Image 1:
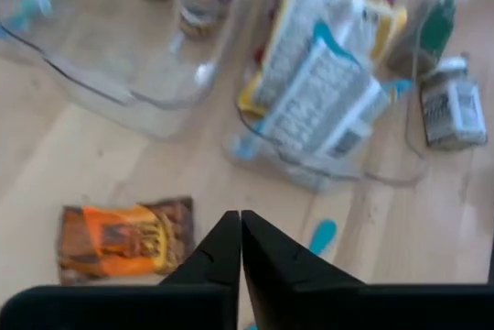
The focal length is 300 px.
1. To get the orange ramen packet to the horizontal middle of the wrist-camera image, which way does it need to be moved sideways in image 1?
Right.
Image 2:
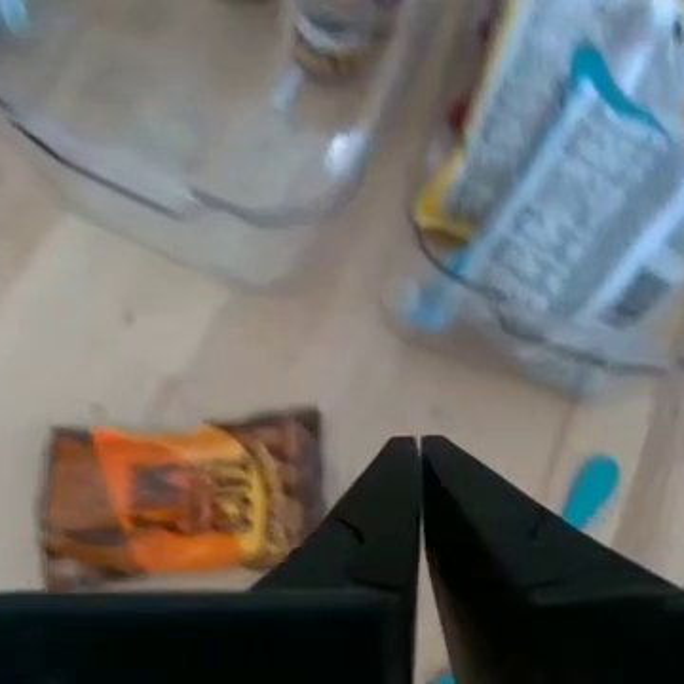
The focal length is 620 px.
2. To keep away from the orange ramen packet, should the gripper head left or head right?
Right.
